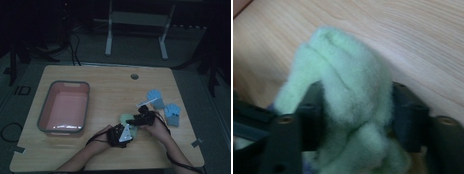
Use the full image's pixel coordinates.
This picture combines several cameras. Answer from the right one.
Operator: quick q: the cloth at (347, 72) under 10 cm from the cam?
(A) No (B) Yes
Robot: B
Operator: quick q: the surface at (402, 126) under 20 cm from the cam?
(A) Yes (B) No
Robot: A
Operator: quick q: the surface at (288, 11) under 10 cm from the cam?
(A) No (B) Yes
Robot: A
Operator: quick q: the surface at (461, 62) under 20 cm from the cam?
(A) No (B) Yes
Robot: B
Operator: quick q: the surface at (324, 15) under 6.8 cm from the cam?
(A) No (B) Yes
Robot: A
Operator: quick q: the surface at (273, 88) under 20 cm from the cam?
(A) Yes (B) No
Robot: A
